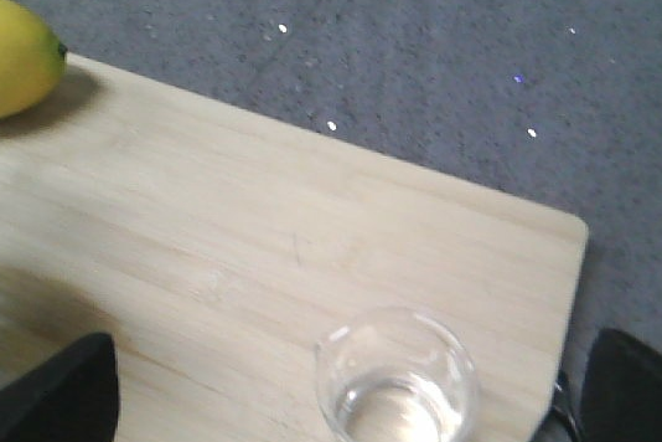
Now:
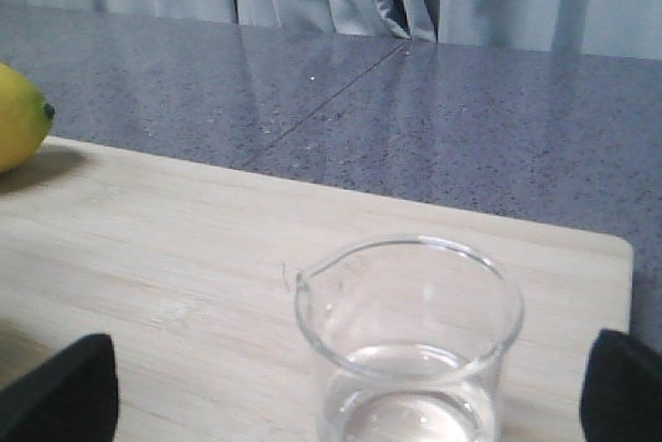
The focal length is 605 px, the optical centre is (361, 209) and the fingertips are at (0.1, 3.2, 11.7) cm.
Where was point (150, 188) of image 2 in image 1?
[167, 130]
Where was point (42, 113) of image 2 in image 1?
[57, 55]
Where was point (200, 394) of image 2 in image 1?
[237, 368]
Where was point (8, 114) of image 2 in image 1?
[27, 63]
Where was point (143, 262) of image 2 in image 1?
[174, 225]
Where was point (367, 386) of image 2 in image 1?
[364, 381]
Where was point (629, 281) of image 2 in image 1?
[579, 268]
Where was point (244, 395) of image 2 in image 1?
[271, 371]
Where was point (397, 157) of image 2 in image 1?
[394, 81]
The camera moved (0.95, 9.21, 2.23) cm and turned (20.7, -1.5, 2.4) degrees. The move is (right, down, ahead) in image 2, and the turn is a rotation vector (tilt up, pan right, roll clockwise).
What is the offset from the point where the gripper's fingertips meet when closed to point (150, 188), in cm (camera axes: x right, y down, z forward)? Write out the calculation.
Match in image 1: (167, 130)
Lens distortion: small
Corrected for the turn = (167, 130) rotated by (-20.7, 1.5, -2.4) degrees = (182, 359)
Shift in y = 359 - 188 = 171 px
Pixels from centre = 359 - 209 = 150 px
Depth = (focal length * move down - pixels from centre * move ahead) / shift = (605 * 9.21 - 150 * 2.23) / 171 = (5572.05 - 334.5) / 171 = 5237.55 / 171 = 30.6 cm
Right of the camera = (x - centre x) * depth / focal length = (150 - 361) * 30.6 / 605 = -10.7 cm
Down from the camera = (y - centre y) * depth / focal length = (188 - 209) * 30.6 / 605 = -1.1 cm
Offset = (right, down, depth) - fingertips = (-10.7, -1.1, 30.6) - (0.1, 3.2, 11.7) = (-10.8, -4.3, 18.9) cm
If I closed now, would that point be between the fingertips? no
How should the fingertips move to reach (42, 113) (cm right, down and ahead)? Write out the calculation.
Match in image 1: (57, 55)
Lens distortion: small
Corrected for the turn = (57, 55) rotated by (-20.7, 1.5, -2.4) degrees = (81, 290)
Shift in y = 290 - 113 = 177 px
Pixels from centre = 290 - 209 = 81 px
Depth = (focal length * move down - pixels from centre * move ahead) / shift = (605 * 9.21 - 81 * 2.23) / 177 = (5572.05 - 180.63) / 177 = 5391.42 / 177 = 30.5 cm
Right of the camera: about -15.9 cm
Down from the camera: about -4.8 cm
Offset = (right, down, depth) - fingertips = (-15.9, -4.8, 30.5) - (0.1, 3.2, 11.7) = (-16.0, -8.0, 18.8) cm
If I closed now, would that point be between the fingertips? no
